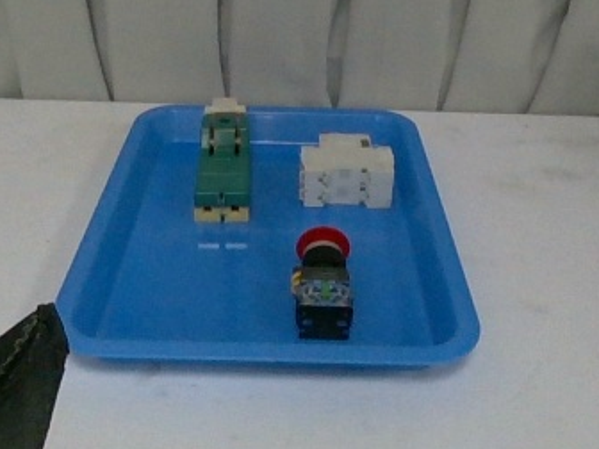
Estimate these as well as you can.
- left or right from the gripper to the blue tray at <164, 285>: Left
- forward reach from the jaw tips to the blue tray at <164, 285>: 32 centimeters
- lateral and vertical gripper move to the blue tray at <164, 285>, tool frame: Left: 9 centimeters; down: 26 centimeters
